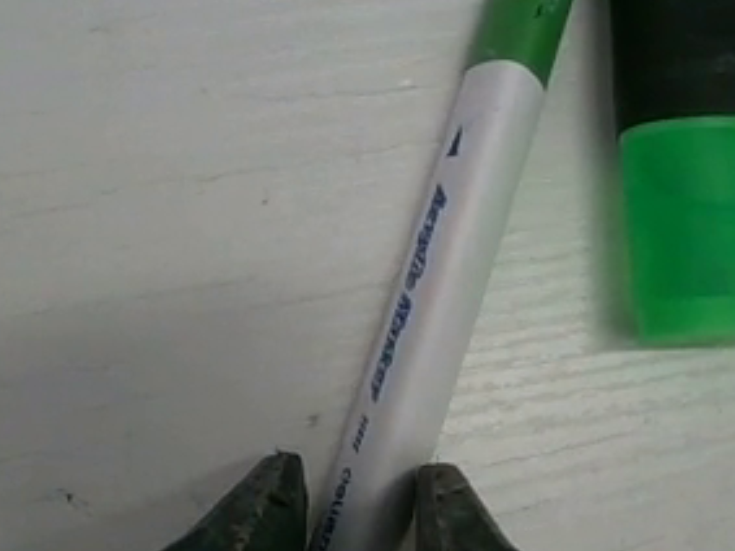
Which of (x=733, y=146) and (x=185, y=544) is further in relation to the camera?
(x=733, y=146)

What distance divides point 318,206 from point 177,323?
0.028 meters

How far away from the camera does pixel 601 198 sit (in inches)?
6.35

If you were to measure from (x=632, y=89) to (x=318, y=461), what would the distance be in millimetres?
72

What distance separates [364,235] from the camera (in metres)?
0.158

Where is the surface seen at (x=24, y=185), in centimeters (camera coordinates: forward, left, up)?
(15.5, 5.1, 1.3)

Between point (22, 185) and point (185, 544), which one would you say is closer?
point (185, 544)

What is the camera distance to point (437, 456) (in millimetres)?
153

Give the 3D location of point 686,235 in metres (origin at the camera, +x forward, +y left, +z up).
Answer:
(0.146, -0.046, 0.006)

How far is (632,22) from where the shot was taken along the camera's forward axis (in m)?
0.154

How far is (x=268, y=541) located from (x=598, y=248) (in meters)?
0.073

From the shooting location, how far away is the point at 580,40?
0.165 metres

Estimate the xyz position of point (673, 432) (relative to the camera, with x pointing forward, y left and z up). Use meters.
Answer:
(0.157, -0.048, -0.025)

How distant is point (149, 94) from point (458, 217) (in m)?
0.050

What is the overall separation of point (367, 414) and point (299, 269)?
25 millimetres

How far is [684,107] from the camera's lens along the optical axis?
148 mm

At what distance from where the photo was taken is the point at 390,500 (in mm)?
147

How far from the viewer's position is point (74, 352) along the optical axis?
0.152 meters

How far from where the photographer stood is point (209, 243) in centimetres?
15.6

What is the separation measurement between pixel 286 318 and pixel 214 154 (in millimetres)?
27
